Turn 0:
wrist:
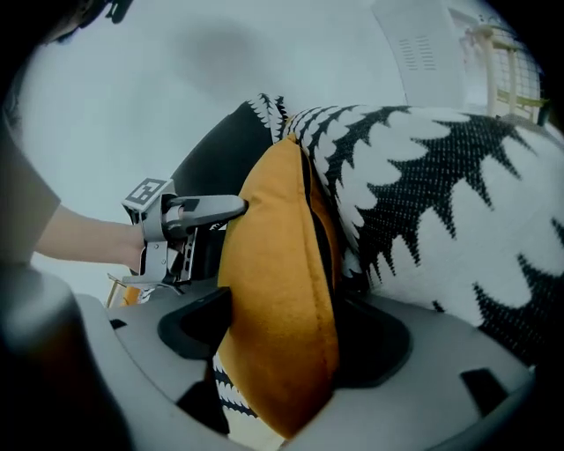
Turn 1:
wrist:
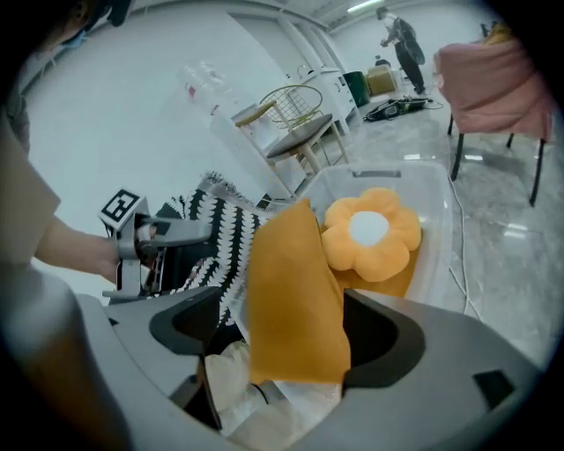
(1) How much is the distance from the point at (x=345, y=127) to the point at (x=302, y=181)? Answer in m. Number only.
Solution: 0.954
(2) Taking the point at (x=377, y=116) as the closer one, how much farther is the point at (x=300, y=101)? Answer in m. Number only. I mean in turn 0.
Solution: 0.286
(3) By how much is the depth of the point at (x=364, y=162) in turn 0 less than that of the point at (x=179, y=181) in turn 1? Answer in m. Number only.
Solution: 0.712
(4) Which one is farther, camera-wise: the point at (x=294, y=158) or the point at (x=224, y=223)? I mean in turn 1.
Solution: point at (x=294, y=158)
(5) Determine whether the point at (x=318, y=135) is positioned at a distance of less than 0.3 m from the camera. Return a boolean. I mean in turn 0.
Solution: True
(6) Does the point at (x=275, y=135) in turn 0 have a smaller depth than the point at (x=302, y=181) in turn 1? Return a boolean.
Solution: True
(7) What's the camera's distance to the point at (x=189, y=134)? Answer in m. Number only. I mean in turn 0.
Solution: 0.368
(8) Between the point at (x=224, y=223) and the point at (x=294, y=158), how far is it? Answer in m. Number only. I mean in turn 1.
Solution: 0.923
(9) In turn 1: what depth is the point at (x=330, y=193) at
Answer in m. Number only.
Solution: 0.546
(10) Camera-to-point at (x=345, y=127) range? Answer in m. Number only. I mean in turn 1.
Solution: 1.270
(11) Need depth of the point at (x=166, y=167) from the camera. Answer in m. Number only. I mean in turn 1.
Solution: 0.717
